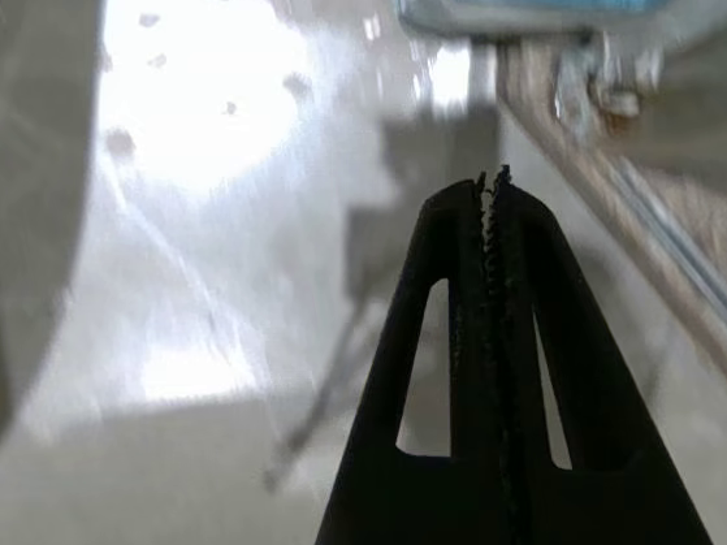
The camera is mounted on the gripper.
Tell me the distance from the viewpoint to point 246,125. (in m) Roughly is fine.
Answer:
0.50
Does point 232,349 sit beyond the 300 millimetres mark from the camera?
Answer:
yes
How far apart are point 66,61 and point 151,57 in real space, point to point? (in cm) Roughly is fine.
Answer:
5
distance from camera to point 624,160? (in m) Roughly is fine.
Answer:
0.47
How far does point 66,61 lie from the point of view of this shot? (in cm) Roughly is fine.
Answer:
48
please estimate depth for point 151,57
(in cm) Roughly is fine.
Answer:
48
